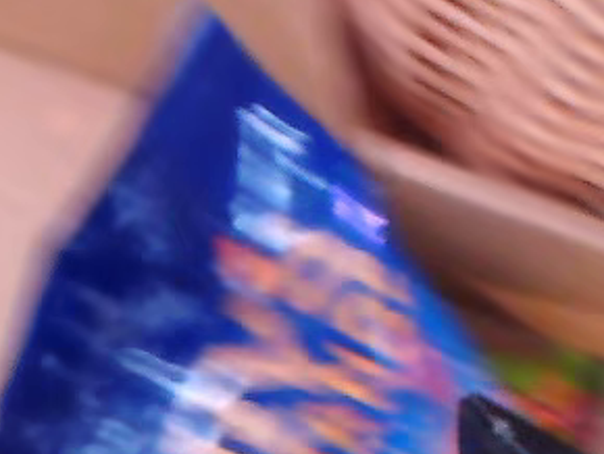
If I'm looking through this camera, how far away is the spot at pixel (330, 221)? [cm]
14.1 centimetres

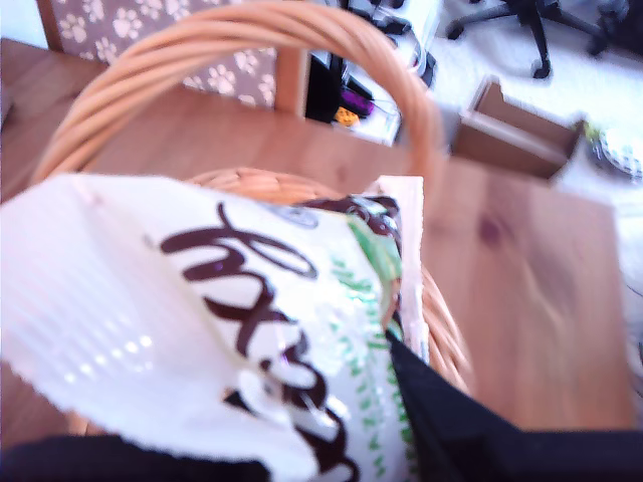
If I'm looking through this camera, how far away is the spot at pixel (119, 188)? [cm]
7.7 centimetres

